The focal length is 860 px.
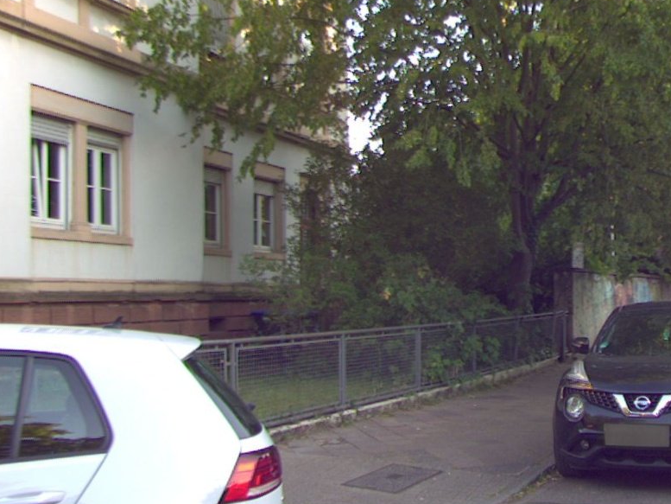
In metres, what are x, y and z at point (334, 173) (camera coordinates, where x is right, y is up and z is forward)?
(0.03, 1.43, 16.63)

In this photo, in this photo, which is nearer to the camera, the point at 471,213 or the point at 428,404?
the point at 428,404

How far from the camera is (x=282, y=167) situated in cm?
1983

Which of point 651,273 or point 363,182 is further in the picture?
point 651,273

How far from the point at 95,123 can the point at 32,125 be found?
113cm

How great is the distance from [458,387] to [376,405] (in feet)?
8.24

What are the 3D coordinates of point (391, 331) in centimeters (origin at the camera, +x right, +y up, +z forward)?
(88, -117, 1307)

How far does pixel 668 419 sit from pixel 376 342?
23.0 ft

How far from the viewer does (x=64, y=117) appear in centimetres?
1336

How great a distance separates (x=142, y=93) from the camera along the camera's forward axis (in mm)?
14662

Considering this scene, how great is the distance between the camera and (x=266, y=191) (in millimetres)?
19499

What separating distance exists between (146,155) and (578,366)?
932 centimetres

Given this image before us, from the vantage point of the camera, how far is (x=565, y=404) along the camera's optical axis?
23.2 feet

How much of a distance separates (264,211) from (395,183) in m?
3.78

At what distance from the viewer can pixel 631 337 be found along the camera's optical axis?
9.01m

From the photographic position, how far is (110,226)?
1424 cm

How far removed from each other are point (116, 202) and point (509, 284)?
738 cm

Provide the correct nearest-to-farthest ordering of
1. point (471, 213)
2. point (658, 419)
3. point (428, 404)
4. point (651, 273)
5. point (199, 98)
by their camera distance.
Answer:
1. point (658, 419)
2. point (428, 404)
3. point (199, 98)
4. point (471, 213)
5. point (651, 273)

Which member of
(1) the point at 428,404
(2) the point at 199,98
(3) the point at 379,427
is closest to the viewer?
(3) the point at 379,427

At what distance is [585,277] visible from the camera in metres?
19.7

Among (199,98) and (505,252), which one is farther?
(505,252)

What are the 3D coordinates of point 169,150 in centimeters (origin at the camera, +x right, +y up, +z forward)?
(-269, 161, 1516)

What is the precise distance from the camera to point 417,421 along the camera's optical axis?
33.2 feet
